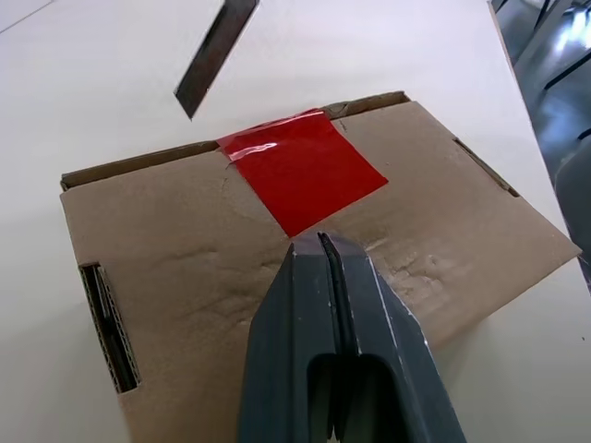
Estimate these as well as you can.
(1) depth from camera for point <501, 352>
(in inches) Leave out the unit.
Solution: 5.5
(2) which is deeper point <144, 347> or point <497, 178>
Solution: point <497, 178>
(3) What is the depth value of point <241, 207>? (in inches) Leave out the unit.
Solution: 4.5
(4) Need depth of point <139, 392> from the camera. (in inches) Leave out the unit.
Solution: 3.1
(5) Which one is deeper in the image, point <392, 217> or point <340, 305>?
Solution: point <392, 217>
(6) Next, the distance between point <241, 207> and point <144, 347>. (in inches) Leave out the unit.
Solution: 1.9
